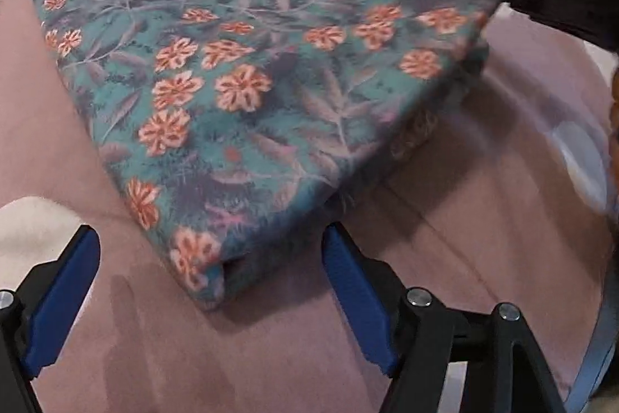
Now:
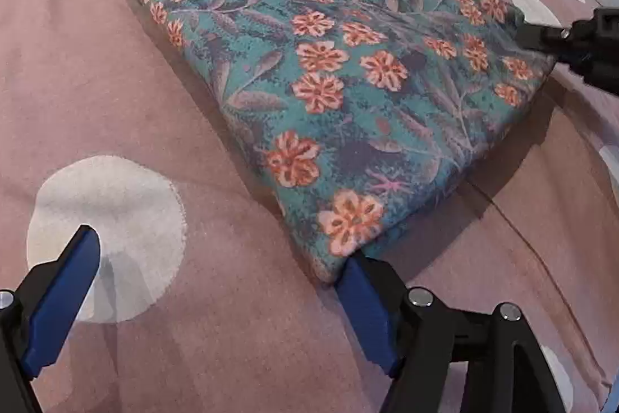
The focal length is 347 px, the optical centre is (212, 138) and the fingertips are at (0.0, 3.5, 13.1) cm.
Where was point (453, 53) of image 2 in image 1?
[341, 39]
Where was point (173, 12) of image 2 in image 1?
[61, 69]
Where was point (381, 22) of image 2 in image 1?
[263, 29]
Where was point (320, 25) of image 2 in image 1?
[182, 54]
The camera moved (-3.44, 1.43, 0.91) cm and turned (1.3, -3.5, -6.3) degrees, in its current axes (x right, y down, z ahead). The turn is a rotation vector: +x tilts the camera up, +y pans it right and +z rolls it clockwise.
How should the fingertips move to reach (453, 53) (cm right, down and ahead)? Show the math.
Match in image 1: (341, 39)
Lens distortion: too large to triangulate
Depth by eye ≈ 13.6 cm
Right of the camera ≈ 11.8 cm
Down from the camera ≈ -4.2 cm
From the fingertips = (right, down, depth) − fingertips = (11.8, -4.2, 13.6) − (0.0, 3.5, 13.1) = (11.8, -7.7, 0.5) cm
Between the fingers? no
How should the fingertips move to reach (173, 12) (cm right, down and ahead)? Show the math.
Match in image 1: (61, 69)
Lens distortion: too large to triangulate
Depth by eye ≈ 16.2 cm
Right of the camera ≈ -2.0 cm
Down from the camera ≈ -6.2 cm
From the fingertips = (right, down, depth) − fingertips = (-2.0, -6.2, 16.2) − (0.0, 3.5, 13.1) = (-2.0, -9.7, 3.1) cm
Between the fingers? no
